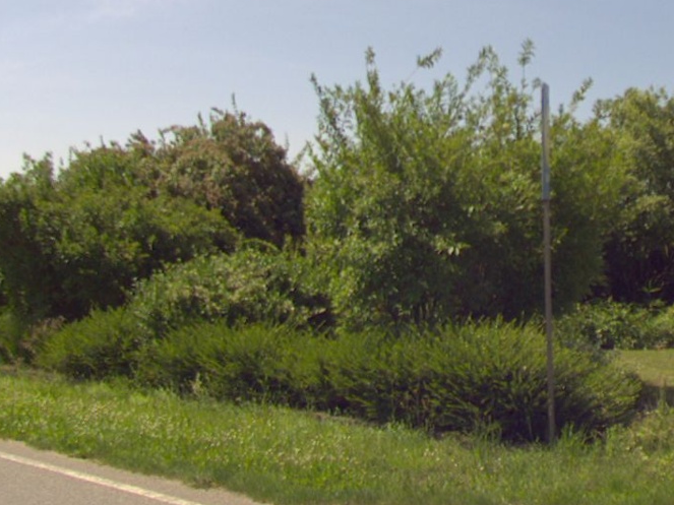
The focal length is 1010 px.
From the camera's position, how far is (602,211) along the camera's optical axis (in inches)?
421

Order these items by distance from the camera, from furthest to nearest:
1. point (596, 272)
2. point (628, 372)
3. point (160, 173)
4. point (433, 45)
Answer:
point (160, 173) → point (596, 272) → point (433, 45) → point (628, 372)

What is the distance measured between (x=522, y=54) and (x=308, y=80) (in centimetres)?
229

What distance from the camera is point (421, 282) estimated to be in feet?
30.3

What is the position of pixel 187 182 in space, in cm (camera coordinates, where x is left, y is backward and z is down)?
(243, -1693, -113)

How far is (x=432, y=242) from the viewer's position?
30.4 feet

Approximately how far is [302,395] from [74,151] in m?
11.1

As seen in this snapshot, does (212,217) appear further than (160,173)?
No

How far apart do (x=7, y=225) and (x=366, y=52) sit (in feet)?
23.1

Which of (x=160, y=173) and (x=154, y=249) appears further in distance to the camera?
(x=160, y=173)

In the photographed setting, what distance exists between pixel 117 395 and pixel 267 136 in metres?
8.49

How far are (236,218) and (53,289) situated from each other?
3417 millimetres

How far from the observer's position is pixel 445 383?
324 inches

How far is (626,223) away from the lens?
10.2 metres

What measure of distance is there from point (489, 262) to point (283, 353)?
7.38 feet

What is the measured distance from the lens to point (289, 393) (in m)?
9.95

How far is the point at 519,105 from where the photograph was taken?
10.7 metres

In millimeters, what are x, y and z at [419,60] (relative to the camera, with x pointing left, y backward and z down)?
(-839, -10165, -1881)

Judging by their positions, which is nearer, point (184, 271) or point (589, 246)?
point (589, 246)

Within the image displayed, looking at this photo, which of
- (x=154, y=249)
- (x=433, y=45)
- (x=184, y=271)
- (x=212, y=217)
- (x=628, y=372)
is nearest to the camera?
(x=628, y=372)

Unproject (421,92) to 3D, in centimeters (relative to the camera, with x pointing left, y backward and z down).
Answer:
(-90, -1067, -164)

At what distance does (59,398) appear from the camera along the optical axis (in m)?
11.5

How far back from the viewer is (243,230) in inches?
679
